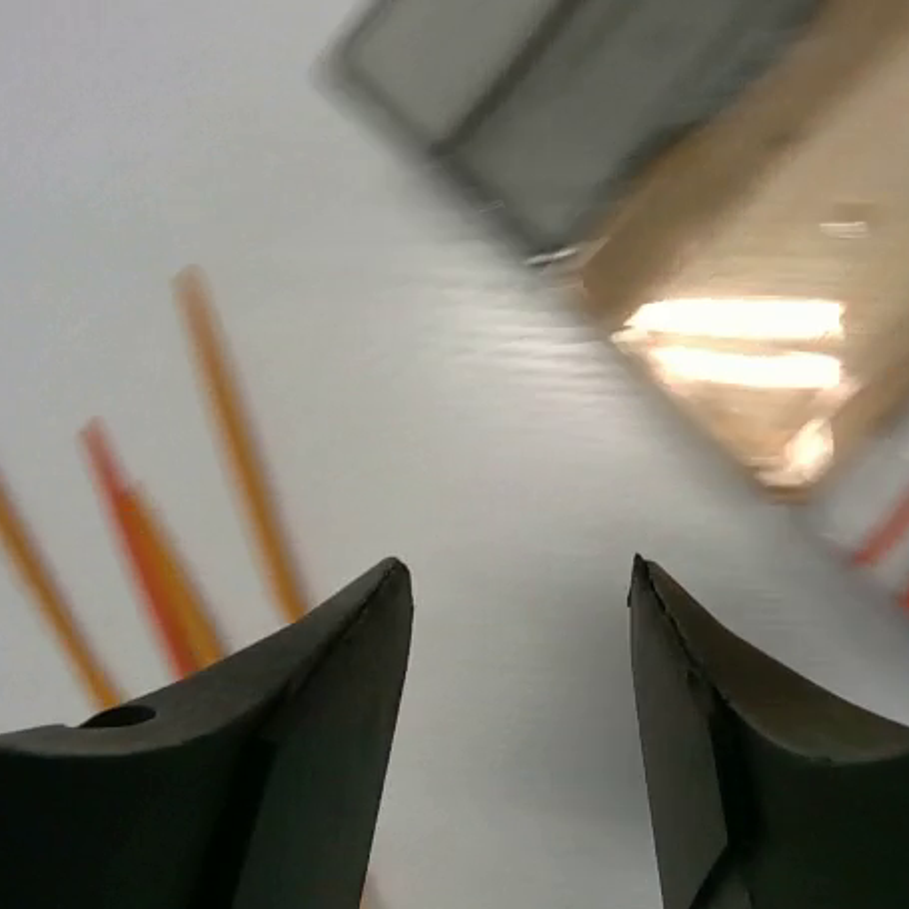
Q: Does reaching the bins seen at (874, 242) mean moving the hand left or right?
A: Right
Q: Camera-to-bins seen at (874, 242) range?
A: 9.2 in
